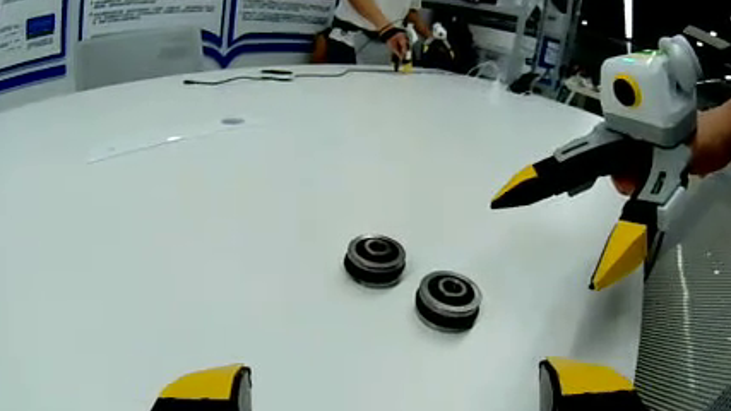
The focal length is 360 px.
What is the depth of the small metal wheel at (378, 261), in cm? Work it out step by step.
True span ≈ 4.2 cm
Edge pixels: (344, 261), (404, 261)
Span in the image = 404 − 344 = 60 px
Distance from the camera = focal length × true span / span in the image = 360 × 4.2 / 60 = 25.2 cm
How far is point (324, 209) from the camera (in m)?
0.335
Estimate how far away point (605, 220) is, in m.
0.415
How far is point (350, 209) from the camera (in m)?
0.342
